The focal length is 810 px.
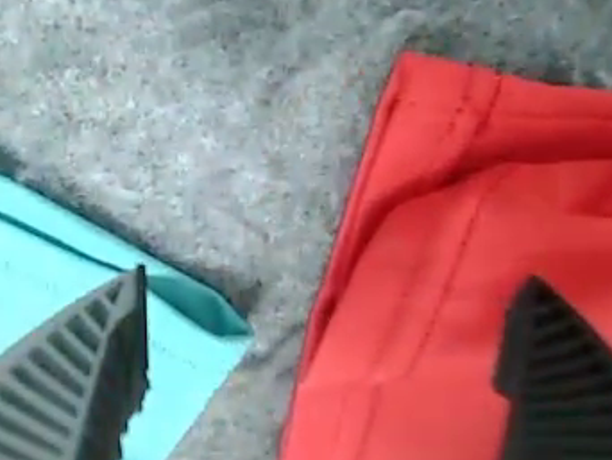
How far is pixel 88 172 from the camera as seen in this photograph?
0.16 metres

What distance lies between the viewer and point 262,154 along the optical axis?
0.537 feet

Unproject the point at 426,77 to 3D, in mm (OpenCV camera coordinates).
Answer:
(23, -29, 156)

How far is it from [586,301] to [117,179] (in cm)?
9.3

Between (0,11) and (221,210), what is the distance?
0.06 m

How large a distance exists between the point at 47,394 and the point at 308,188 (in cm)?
8.6

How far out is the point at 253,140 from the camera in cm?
16.2

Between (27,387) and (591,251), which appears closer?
(27,387)

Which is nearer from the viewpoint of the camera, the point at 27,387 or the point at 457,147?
the point at 27,387

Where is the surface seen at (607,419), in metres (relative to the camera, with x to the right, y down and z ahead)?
(0.034, 0.021, 0.098)

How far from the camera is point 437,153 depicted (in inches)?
6.22

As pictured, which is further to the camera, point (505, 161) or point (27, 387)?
point (505, 161)

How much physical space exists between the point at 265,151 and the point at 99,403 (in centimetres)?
7.7

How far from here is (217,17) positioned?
0.15 metres

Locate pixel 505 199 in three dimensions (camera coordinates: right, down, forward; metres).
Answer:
(0.037, -0.006, 0.156)

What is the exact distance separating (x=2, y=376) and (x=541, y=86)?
11.1 cm

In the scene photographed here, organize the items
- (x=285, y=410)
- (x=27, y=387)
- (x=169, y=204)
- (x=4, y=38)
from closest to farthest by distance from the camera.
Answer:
(x=27, y=387) < (x=4, y=38) < (x=169, y=204) < (x=285, y=410)

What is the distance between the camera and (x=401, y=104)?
6.20 inches

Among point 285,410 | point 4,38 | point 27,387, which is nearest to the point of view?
point 27,387

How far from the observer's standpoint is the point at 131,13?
0.471 ft

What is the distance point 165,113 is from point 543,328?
80 millimetres

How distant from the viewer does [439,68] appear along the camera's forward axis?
0.16 m

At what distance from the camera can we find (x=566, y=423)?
0.10m
